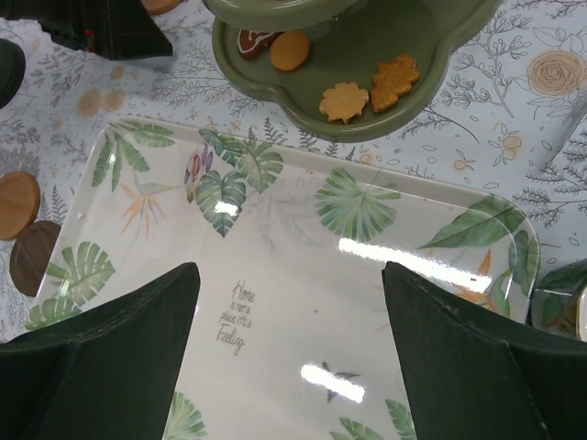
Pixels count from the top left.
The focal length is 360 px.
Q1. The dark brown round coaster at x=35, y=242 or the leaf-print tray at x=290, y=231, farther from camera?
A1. The farther one is the dark brown round coaster.

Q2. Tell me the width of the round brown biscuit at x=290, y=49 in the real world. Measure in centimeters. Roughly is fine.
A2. 4 centimeters or so.

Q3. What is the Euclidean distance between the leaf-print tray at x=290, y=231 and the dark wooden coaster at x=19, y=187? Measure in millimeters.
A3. Roughly 370 millimeters.

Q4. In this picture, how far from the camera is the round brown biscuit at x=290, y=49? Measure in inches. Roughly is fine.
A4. It's about 14 inches away.

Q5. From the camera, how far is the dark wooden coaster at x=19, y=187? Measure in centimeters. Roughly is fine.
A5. Estimated at 45 centimeters.

